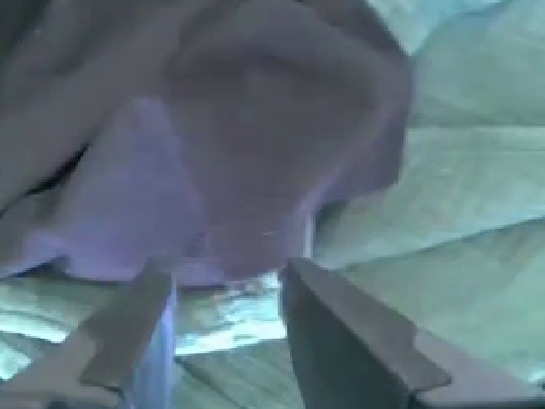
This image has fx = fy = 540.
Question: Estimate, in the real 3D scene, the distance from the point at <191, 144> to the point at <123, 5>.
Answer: 2.4 inches.

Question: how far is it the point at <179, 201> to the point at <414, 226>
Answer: 3.0 inches.

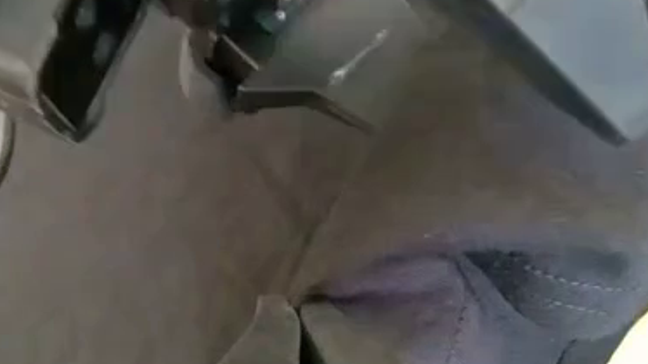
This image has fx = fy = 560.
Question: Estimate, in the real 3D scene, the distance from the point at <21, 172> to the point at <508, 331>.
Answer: 11.6 inches.

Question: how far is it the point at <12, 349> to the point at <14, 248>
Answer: 2.4 inches.

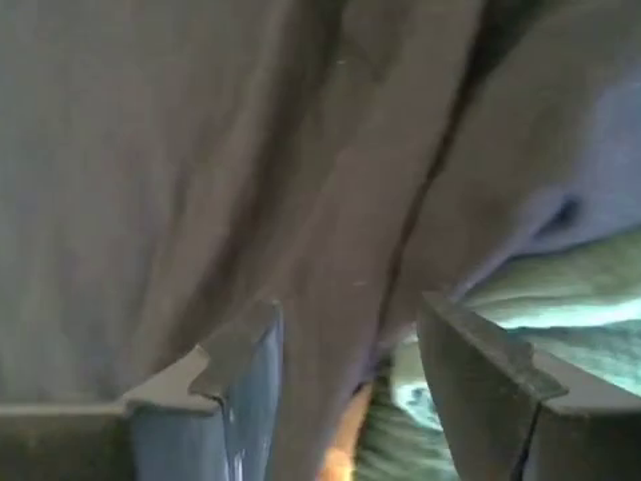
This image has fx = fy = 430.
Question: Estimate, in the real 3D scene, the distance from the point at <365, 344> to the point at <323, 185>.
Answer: 2.5 inches.

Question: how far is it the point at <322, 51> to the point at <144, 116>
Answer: 3.5 inches.

